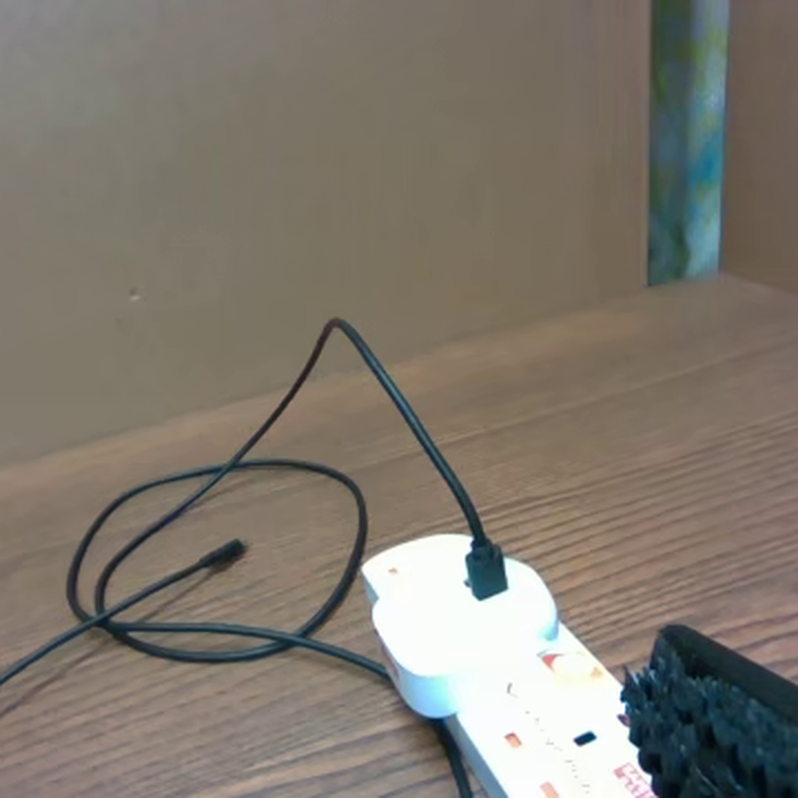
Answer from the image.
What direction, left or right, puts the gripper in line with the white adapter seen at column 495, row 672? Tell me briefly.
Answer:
Right, as far as I can tell.
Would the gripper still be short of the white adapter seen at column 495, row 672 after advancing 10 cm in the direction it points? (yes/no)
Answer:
yes
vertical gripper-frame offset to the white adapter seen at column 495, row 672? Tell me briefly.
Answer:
Looks like 13.5 cm down.
